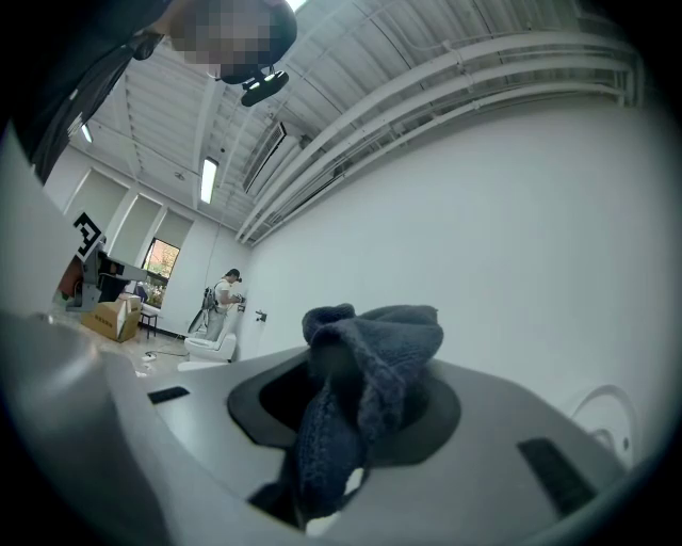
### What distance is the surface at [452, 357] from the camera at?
50 cm from the camera.

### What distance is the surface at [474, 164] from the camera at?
66 cm from the camera.

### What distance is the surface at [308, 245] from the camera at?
158 cm from the camera.

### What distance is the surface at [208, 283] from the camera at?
287 cm from the camera.

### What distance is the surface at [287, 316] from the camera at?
139 cm from the camera.

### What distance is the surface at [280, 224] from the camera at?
256 cm from the camera.

